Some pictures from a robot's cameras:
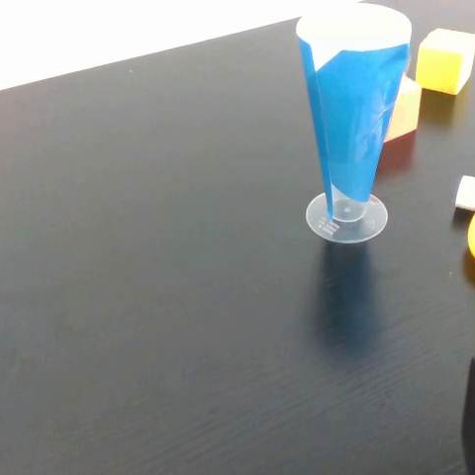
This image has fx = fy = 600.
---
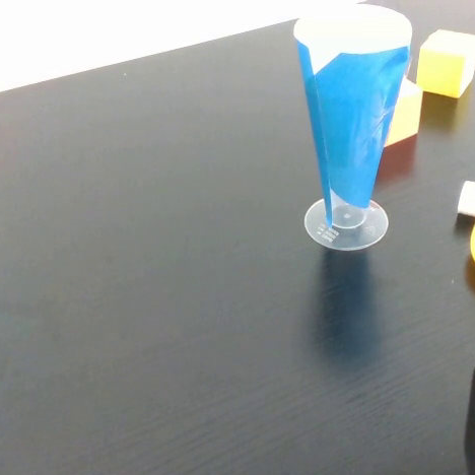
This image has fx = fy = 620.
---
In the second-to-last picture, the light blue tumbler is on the right.
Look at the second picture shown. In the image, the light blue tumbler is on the right.
